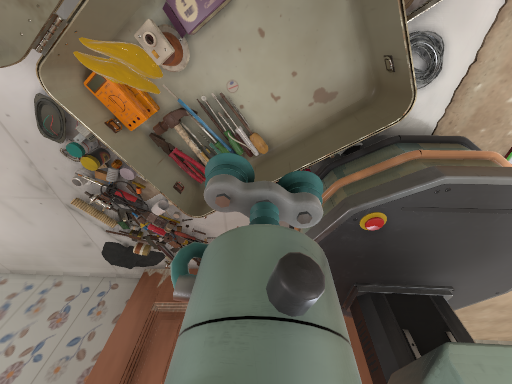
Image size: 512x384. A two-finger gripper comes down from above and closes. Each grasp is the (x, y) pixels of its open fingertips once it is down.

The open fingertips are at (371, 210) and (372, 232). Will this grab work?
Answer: Yes

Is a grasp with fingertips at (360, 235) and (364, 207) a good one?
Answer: No

